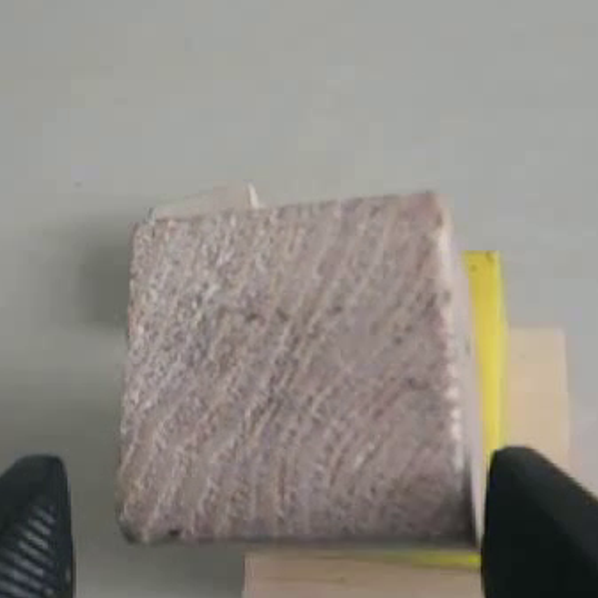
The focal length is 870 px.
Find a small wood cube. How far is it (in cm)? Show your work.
Location: (302, 405)
Edges: (297, 207), (299, 541)
Size in the image = √((299 − 297)² + (541 − 207)²) = 334 px
Real size ≈ 5.1 cm
Distance = focal length × real size ÷ size in the image = 870 × 5.1 ÷ 334 = 13.3 cm
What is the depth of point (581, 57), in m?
0.34
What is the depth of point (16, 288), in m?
0.40
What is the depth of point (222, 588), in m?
0.32
